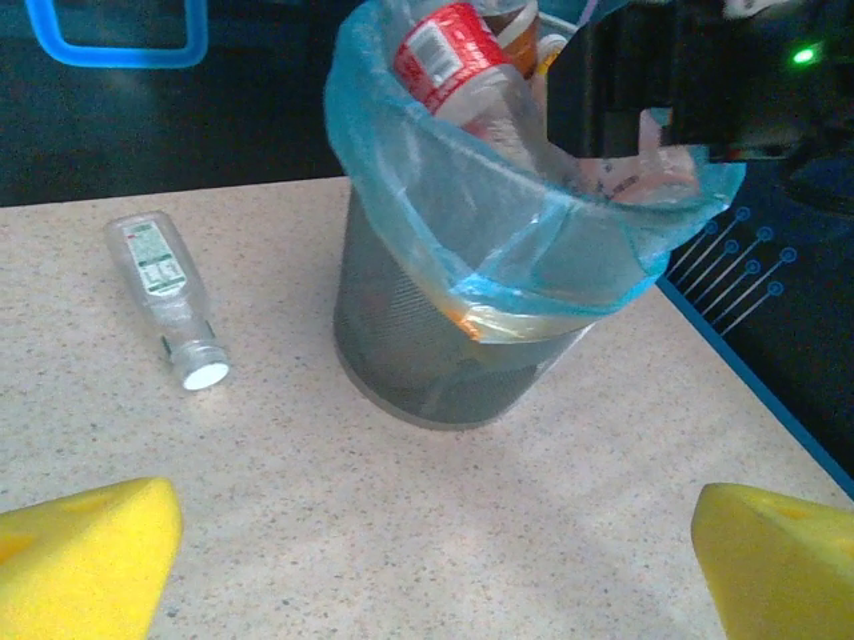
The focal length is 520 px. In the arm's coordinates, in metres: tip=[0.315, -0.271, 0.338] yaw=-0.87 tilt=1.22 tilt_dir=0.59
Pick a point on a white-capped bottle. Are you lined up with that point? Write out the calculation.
White-capped bottle: pixel (150, 252)
Spot straight below the gripper: below the image
Error right in the image ≈ -0.176 m
Error up in the image ≈ 0.297 m
Image right, in the arm's axes = (cos(yaw), sin(yaw)) = (cos(-0.87), sin(-0.87)) = (0.645, -0.764)
Image up, in the arm's axes = (-sin(yaw), cos(yaw)) = (0.764, 0.645)
Move = error right · image right + error up · image up = -0.176 · (0.645, -0.764) + 0.297 · (0.764, 0.645) = (0.113, 0.326) m
Target = tip + move = (0.315, -0.271) + (0.113, 0.326) = (0.428, 0.055) m
Distance to move = √(0.113² + 0.326²) = 0.345 m
Lined up (within 0.02 m)? 0.345 ≥ 0.02, so no
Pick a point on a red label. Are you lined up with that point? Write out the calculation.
Red label: pixel (451, 46)
Spot straight below the gripper: below the image
Error right in the image ≈ 0.016 m
Error up in the image ≈ 0.282 m
Image right, in the arm's axes = (cos(yaw), sin(yaw)) = (cos(-0.87), sin(-0.87)) = (0.645, -0.764)
Image up, in the arm's axes = (-sin(yaw), cos(yaw)) = (0.764, 0.645)
Move = error right · image right + error up · image up = 0.016 · (0.645, -0.764) + 0.282 · (0.764, 0.645) = (0.226, 0.170) m
Target = tip + move = (0.315, -0.271) + (0.226, 0.170) = (0.541, -0.101) m
Distance to move = √(0.226² + 0.170²) = 0.283 m
Lined up (within 0.02 m)? 0.283 ≥ 0.02, so no
